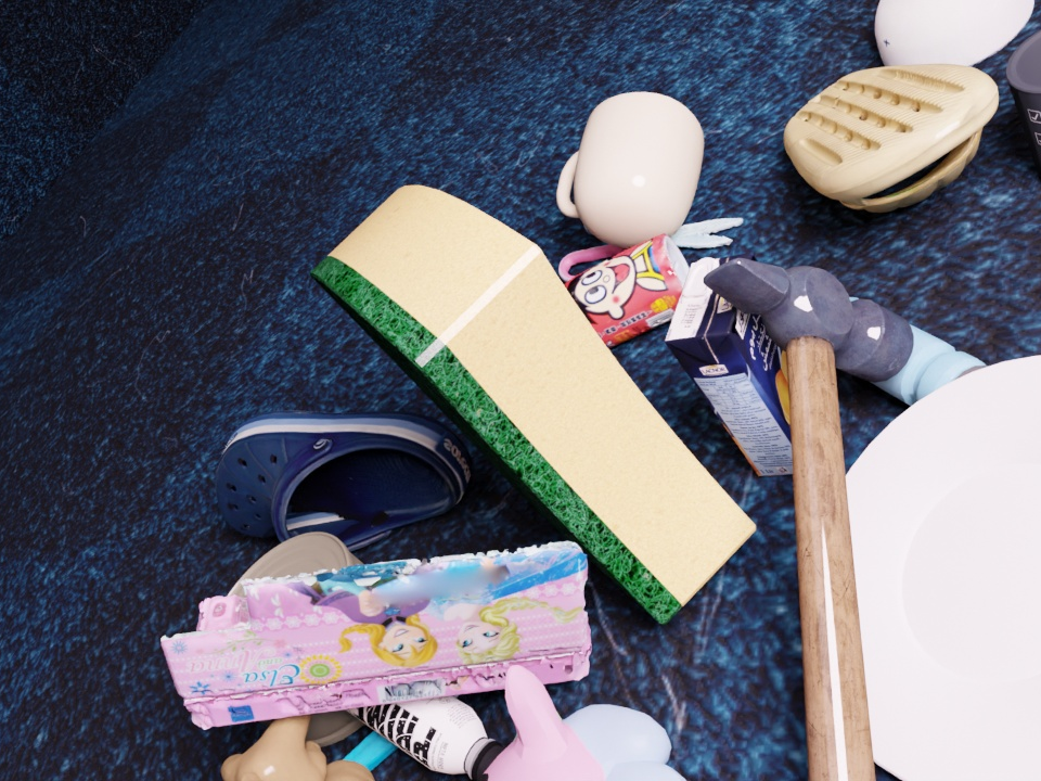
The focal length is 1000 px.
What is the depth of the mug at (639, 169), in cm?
79.7
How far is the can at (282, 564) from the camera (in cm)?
68.4
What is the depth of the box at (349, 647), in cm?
56.4
